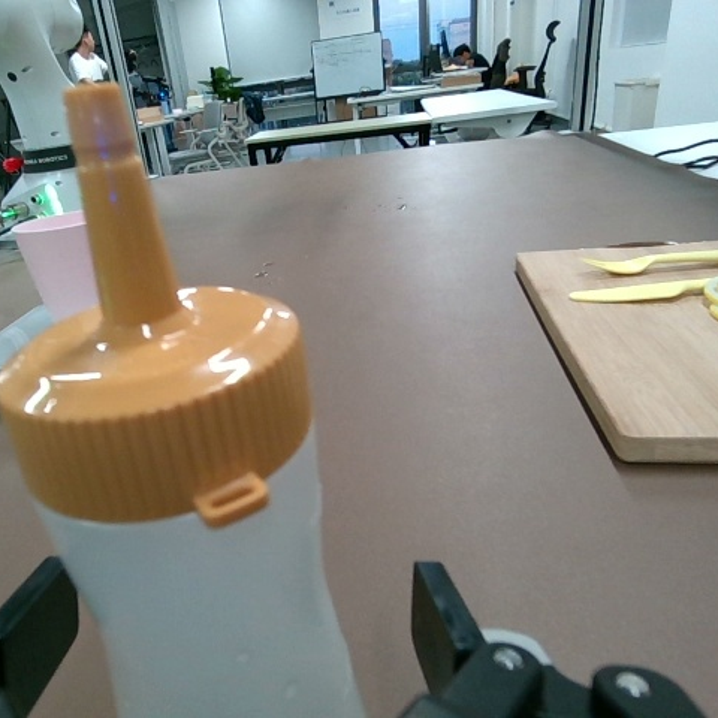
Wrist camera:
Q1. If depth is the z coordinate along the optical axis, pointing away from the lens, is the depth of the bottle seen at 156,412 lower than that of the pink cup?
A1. yes

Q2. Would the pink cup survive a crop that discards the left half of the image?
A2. no

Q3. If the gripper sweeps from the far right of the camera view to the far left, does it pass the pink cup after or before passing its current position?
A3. after

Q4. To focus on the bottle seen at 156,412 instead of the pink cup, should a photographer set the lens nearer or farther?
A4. nearer

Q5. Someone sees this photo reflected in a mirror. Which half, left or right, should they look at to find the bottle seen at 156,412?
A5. right

